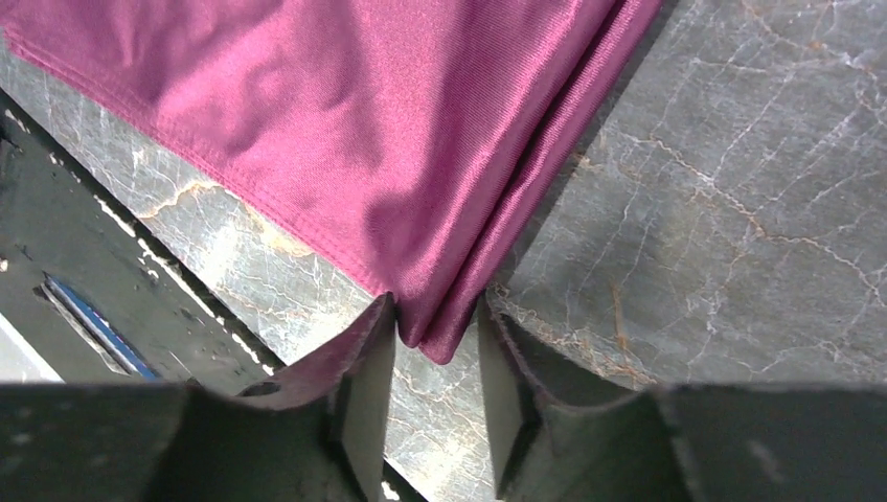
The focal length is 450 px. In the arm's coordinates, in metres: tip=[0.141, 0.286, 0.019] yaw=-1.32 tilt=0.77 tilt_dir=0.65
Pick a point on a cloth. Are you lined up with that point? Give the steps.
Cloth: at (386, 115)
Where the gripper would land, going straight down: (436, 303)
Error right in the picture: about -0.020 m
Error up in the picture: about 0.061 m
Picture right, in the arm's axes = (cos(yaw), sin(yaw)) = (cos(-1.32), sin(-1.32)) = (0.248, -0.969)
Picture up, in the arm's axes = (-sin(yaw), cos(yaw)) = (0.969, 0.248)
Move = error right * picture right + error up * picture up = -0.020 * (0.248, -0.969) + 0.061 * (0.969, 0.248) = (0.054, 0.035) m
Goal = tip + move = (0.141, 0.286) + (0.054, 0.035) = (0.195, 0.321) m
Distance to move = sqrt(0.054^2 + 0.035^2) = 0.064 m
Lined up (within 0.02 m)? 0.064 >= 0.02, so no
